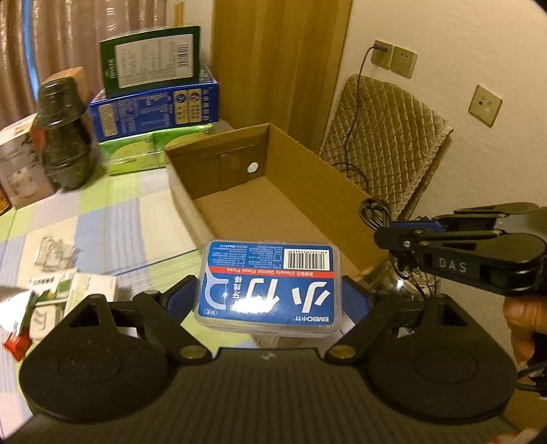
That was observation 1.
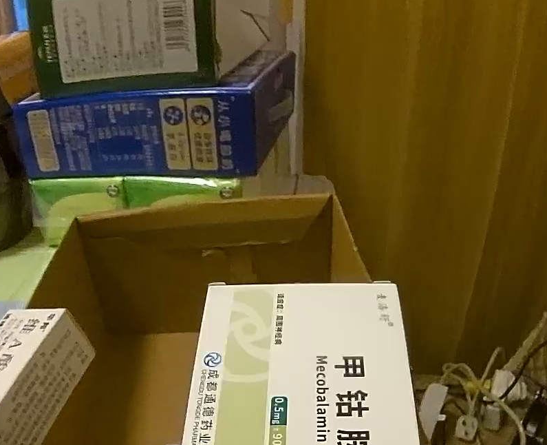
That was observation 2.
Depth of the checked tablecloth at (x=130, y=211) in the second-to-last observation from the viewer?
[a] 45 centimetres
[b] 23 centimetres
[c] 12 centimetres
a

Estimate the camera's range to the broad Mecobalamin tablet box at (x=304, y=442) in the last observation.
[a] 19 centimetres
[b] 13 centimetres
b

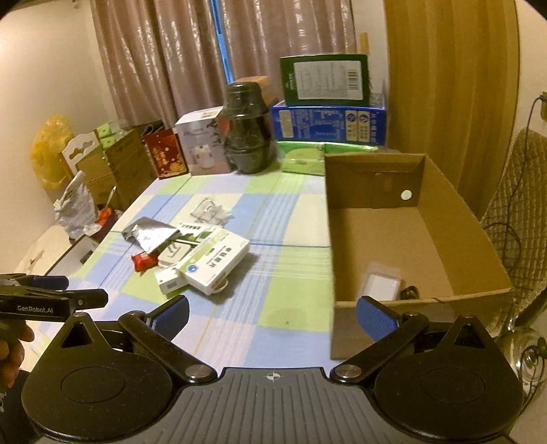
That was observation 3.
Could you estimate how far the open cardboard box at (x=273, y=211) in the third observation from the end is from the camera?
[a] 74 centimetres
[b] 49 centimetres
b

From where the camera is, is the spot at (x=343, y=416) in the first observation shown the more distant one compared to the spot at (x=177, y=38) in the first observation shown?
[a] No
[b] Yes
a

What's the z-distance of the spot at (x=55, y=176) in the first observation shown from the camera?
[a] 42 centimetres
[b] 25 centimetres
a

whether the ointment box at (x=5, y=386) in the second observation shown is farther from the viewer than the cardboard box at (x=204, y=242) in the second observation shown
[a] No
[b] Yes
a

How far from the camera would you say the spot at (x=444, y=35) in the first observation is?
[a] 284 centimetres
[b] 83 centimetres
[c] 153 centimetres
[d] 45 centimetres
d

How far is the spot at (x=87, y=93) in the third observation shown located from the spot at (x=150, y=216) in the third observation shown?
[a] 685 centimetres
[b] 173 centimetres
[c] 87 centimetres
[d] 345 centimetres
b

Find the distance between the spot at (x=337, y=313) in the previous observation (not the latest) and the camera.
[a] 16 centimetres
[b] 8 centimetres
a

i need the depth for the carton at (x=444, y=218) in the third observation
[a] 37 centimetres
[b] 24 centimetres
a

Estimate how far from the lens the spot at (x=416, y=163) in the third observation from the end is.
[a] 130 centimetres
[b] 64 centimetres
b

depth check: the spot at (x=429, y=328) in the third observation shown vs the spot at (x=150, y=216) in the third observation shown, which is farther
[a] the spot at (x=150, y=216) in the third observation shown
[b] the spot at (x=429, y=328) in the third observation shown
a

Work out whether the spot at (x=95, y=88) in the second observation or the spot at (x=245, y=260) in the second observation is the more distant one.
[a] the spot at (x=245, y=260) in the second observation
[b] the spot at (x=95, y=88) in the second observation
b

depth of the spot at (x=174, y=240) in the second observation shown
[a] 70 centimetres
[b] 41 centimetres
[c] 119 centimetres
b

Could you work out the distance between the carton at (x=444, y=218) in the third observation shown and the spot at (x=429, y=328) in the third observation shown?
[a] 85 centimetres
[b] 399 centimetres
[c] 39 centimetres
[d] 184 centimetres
c

